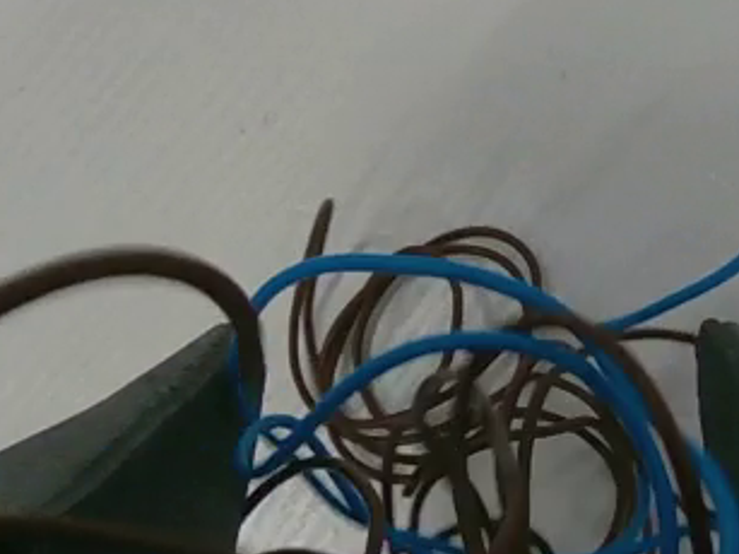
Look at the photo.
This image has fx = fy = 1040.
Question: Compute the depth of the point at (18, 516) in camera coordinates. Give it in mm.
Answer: 83mm

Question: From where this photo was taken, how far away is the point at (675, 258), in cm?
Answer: 18.6cm

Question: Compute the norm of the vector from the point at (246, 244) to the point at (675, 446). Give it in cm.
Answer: 9.1cm

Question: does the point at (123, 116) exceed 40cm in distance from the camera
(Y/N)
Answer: N

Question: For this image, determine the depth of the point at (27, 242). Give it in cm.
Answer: 22.5cm

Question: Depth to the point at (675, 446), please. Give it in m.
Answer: 0.176m

